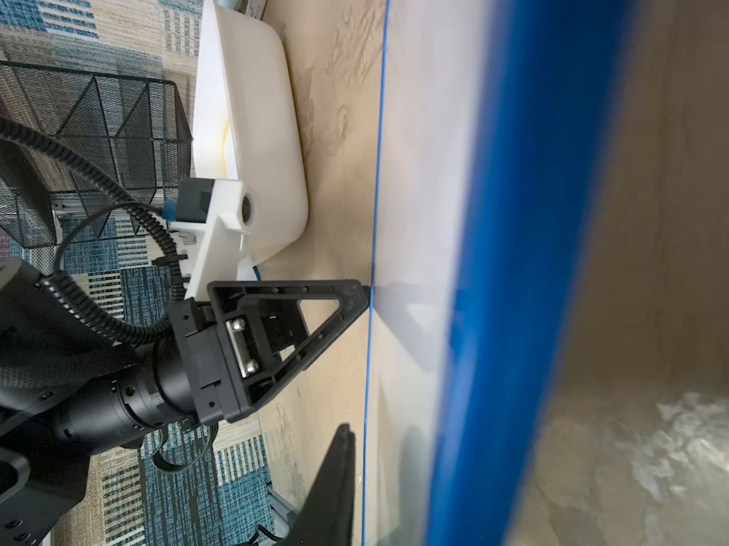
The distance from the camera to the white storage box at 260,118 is 29.3 cm.
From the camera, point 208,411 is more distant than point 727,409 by 8.9 cm.
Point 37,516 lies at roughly 20.0 cm from the camera.
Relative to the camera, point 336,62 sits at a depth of 25.2 cm.
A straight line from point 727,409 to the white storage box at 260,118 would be 34.0 cm long.
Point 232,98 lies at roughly 27.6 cm from the camera.
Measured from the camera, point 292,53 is 32.4 cm away.
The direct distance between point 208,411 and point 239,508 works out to 74.9 cm.
